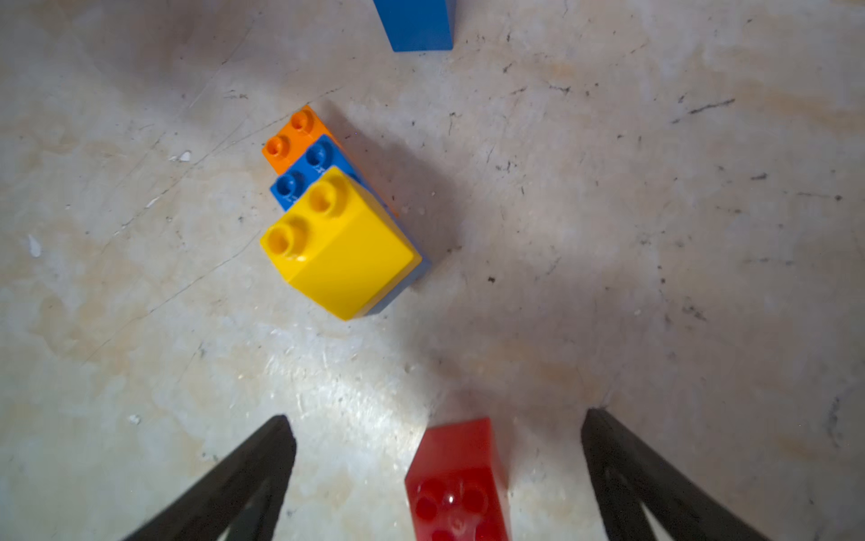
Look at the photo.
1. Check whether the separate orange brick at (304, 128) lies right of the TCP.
no
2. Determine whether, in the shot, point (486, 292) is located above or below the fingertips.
In the shot, point (486, 292) is above the fingertips.
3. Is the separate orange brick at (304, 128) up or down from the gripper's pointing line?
Shift up.
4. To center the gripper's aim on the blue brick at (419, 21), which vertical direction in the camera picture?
Should be up.
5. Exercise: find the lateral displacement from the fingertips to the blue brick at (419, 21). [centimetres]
Something like 0.9 centimetres left.
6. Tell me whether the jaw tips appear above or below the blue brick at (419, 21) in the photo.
The jaw tips appear below the blue brick at (419, 21) in the photo.
